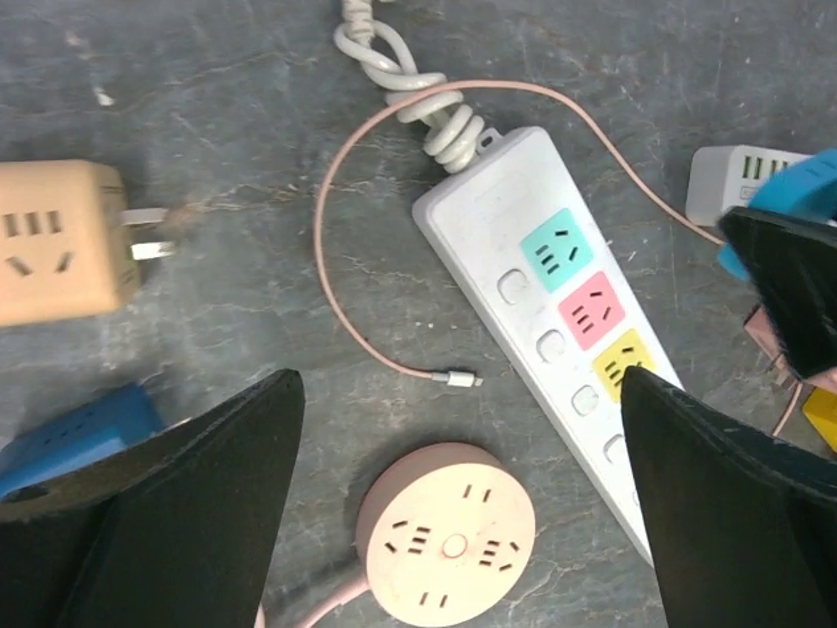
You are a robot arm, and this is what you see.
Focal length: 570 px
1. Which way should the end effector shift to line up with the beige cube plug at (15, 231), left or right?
Left
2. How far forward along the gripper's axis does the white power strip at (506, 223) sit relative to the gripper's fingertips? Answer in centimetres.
13.9 cm
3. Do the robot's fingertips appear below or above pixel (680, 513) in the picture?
Above
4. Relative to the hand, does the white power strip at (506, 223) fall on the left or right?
Right
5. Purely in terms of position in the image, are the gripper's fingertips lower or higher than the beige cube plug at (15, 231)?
Lower
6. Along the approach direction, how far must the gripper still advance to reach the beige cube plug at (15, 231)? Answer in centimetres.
6.6 cm
